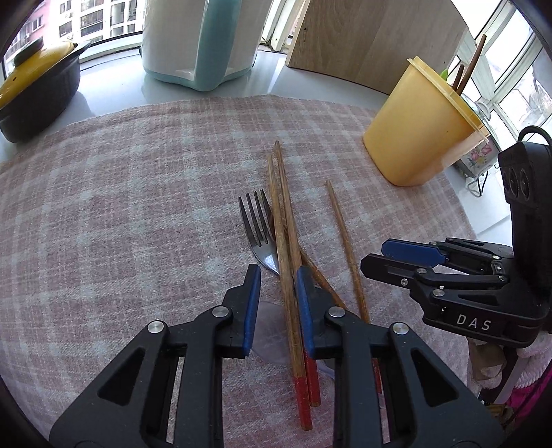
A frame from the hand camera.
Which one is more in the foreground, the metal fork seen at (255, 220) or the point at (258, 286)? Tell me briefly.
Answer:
The point at (258, 286) is in front.
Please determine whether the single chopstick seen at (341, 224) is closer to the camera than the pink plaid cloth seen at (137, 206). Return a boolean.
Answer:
False
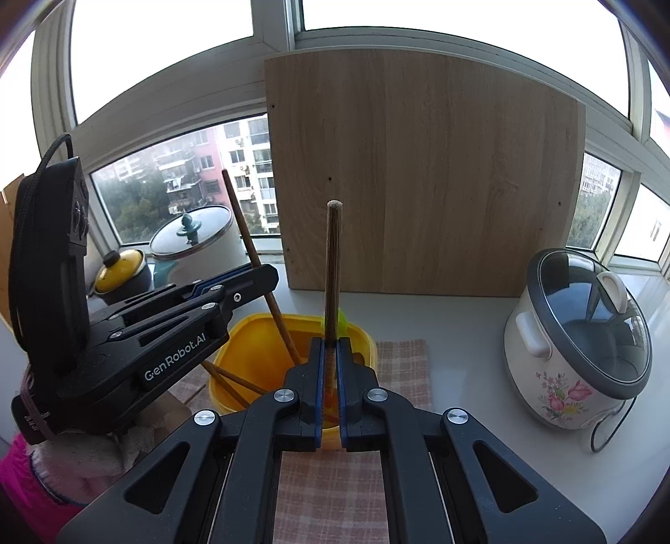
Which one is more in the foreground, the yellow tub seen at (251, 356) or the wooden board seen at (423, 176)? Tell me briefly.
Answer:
The yellow tub is in front.
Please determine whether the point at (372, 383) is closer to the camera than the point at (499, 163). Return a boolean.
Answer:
True
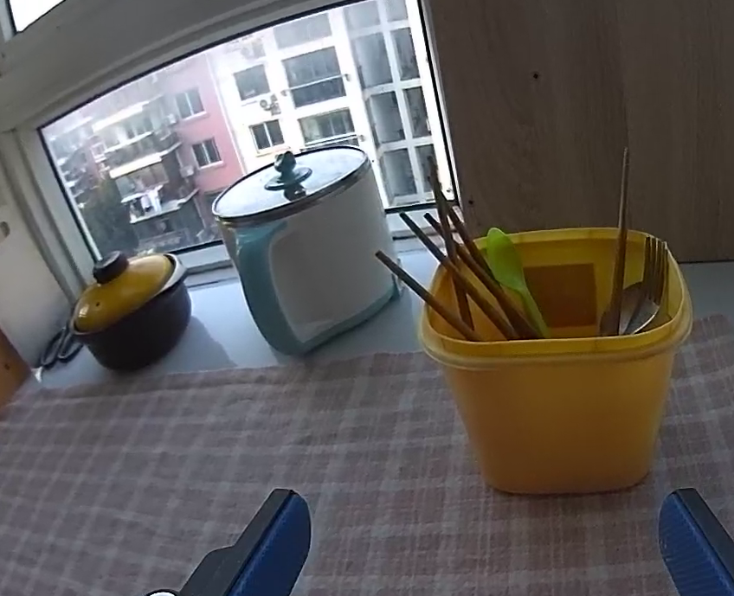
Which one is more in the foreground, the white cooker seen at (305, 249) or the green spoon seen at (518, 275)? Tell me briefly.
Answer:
The green spoon is in front.
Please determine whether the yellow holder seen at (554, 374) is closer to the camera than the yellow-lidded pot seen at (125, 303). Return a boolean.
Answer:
True
